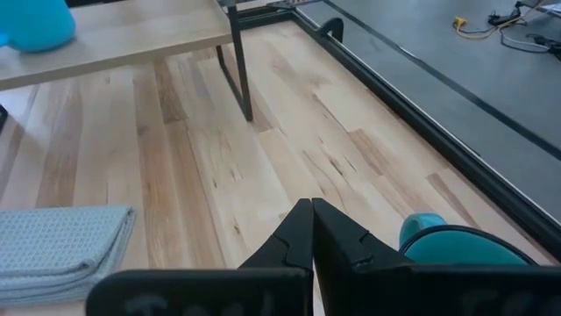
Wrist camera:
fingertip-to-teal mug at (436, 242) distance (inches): 6.5
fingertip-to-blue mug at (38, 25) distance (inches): 15.8
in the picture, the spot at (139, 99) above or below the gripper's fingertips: above
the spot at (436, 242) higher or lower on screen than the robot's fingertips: lower
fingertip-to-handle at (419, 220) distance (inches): 7.3
